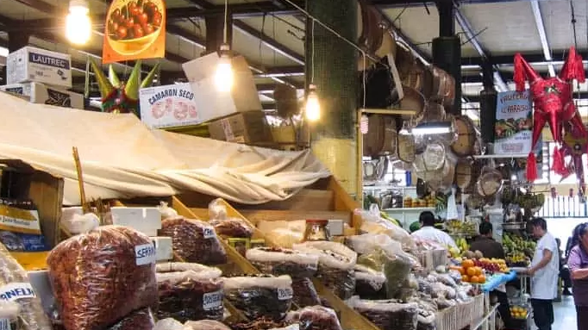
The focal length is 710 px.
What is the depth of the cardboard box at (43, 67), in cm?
394.9
